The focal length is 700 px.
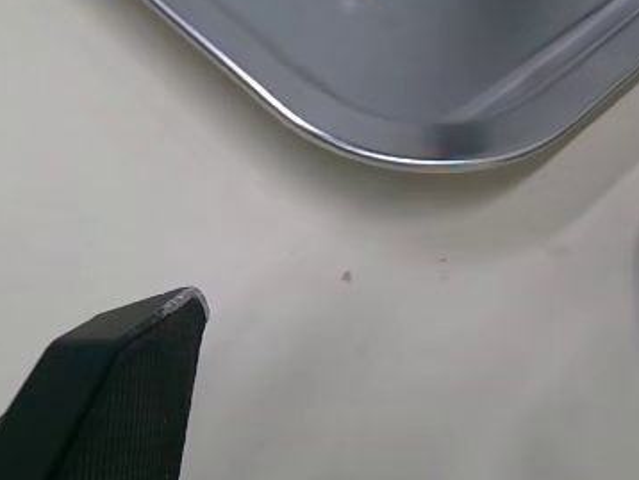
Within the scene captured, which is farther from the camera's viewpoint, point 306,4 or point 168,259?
point 306,4

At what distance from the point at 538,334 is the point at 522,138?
0.044 metres

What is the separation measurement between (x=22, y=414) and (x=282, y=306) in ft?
0.298

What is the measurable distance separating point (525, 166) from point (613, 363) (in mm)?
55

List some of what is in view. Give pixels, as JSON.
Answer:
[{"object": "tray", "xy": [538, 68]}]

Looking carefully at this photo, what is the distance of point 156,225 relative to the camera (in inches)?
6.55

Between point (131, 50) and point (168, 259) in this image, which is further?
point (131, 50)

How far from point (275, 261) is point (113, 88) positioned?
0.068 meters

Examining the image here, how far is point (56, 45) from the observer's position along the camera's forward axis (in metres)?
0.196

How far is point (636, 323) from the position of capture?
0.152 meters

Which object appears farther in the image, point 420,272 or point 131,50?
point 131,50

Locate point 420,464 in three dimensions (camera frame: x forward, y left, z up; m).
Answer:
(0.137, -0.020, -0.045)

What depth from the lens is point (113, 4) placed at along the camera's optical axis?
8.06 inches

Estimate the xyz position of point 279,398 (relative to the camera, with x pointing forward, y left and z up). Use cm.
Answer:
(14.4, 0.8, -3.3)

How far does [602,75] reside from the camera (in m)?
0.162

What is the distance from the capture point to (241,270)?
0.160 m

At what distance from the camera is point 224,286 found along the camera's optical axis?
15.8 centimetres

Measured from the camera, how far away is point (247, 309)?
6.10 inches
